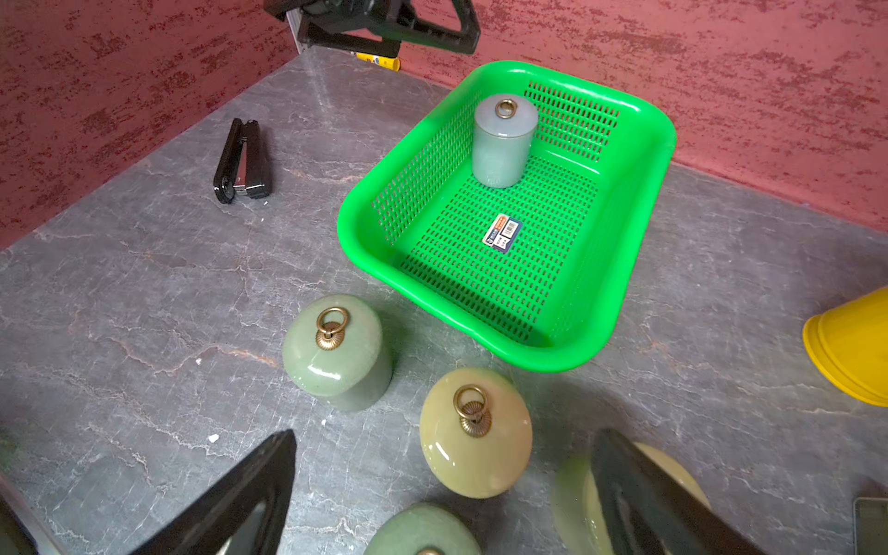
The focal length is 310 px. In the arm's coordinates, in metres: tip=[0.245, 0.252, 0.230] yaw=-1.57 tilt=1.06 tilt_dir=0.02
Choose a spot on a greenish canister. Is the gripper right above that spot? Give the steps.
Greenish canister: pixel (337, 359)
Going straight down, the gripper lands at: (444, 475)
Error right in the image ~ -0.081 m
Error up in the image ~ 0.069 m
Image right, in the arm's axes = (cos(yaw), sin(yaw)) = (cos(-1.57), sin(-1.57)) = (0.001, -1.000)
Image up, in the arm's axes = (-sin(yaw), cos(yaw)) = (1.000, 0.001)
Move = error right * image right + error up * image up = -0.081 * (0.001, -1.000) + 0.069 * (1.000, 0.001) = (0.069, 0.081) m
New position = tip + move = (0.245, 0.252) + (0.069, 0.081) = (0.314, 0.333) m
Distance to move = sqrt(0.069**2 + 0.081**2) = 0.106 m
Lined up (within 0.02 m)? 0.106 >= 0.02, so no
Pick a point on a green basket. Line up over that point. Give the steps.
Green basket: pixel (534, 299)
Going straight down, the gripper lands at: (444, 475)
Error right in the image ~ 0.103 m
Error up in the image ~ 0.168 m
Image right, in the arm's axes = (cos(yaw), sin(yaw)) = (cos(-1.57), sin(-1.57)) = (0.001, -1.000)
Image up, in the arm's axes = (-sin(yaw), cos(yaw)) = (1.000, 0.001)
Move = error right * image right + error up * image up = 0.103 * (0.001, -1.000) + 0.168 * (1.000, 0.001) = (0.168, -0.103) m
New position = tip + move = (0.245, 0.252) + (0.168, -0.103) = (0.413, 0.149) m
Distance to move = sqrt(0.168**2 + (-0.103)**2) = 0.197 m
Lined up before the move (within 0.02 m)? 0.197 >= 0.02, so no
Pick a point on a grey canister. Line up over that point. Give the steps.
Grey canister: pixel (507, 116)
Going straight down, the gripper lands at: (444, 475)
Error right in the image ~ 0.075 m
Error up in the image ~ 0.346 m
Image right, in the arm's axes = (cos(yaw), sin(yaw)) = (cos(-1.57), sin(-1.57)) = (0.001, -1.000)
Image up, in the arm's axes = (-sin(yaw), cos(yaw)) = (1.000, 0.001)
Move = error right * image right + error up * image up = 0.075 * (0.001, -1.000) + 0.346 * (1.000, 0.001) = (0.346, -0.075) m
New position = tip + move = (0.245, 0.252) + (0.346, -0.075) = (0.591, 0.177) m
Distance to move = sqrt(0.346**2 + (-0.075)**2) = 0.354 m
Lined up before the move (within 0.02 m)? 0.354 >= 0.02, so no
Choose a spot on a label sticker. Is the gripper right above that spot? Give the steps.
Label sticker: pixel (504, 230)
Going straight down, the gripper lands at: (444, 475)
Error right in the image ~ 0.077 m
Error up in the image ~ 0.263 m
Image right, in the arm's axes = (cos(yaw), sin(yaw)) = (cos(-1.57), sin(-1.57)) = (0.001, -1.000)
Image up, in the arm's axes = (-sin(yaw), cos(yaw)) = (1.000, 0.001)
Move = error right * image right + error up * image up = 0.077 * (0.001, -1.000) + 0.263 * (1.000, 0.001) = (0.263, -0.077) m
New position = tip + move = (0.245, 0.252) + (0.263, -0.077) = (0.508, 0.175) m
Distance to move = sqrt(0.263**2 + (-0.077)**2) = 0.274 m
Lined up (within 0.02 m)? 0.274 >= 0.02, so no
